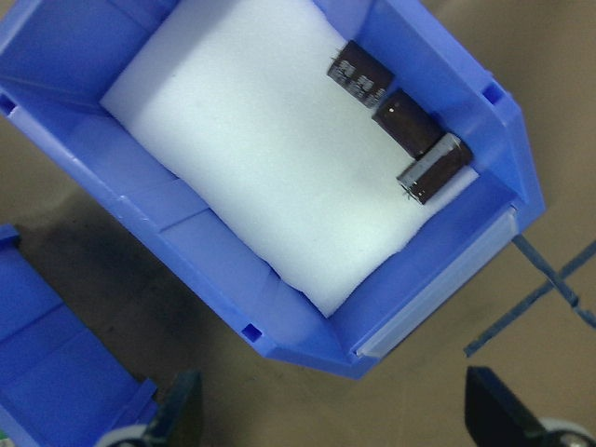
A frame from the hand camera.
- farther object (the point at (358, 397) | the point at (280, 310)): The point at (358, 397).
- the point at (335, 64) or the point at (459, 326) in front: The point at (335, 64).
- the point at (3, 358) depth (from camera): 29.2 cm.
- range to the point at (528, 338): 38.1 cm.
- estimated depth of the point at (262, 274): 32.9 cm.
